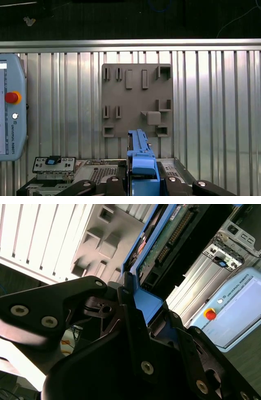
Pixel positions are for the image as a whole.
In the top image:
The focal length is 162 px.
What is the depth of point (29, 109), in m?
0.478
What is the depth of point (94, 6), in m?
1.285
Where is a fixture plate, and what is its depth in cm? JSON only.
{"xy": [137, 99], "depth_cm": 47.4}
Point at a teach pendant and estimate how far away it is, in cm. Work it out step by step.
Pixel: (12, 110)
Edge pixels: (13, 54), (13, 160)
Size in pixels = 160 - 54 = 106 px
Real size ≈ 29.1 cm
Depth = focal length · real size / size in pixels = 162 · 29.1 / 106 = 44.5 cm
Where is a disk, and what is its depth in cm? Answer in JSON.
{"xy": [140, 157], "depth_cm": 12.6}
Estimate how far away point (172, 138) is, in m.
0.485
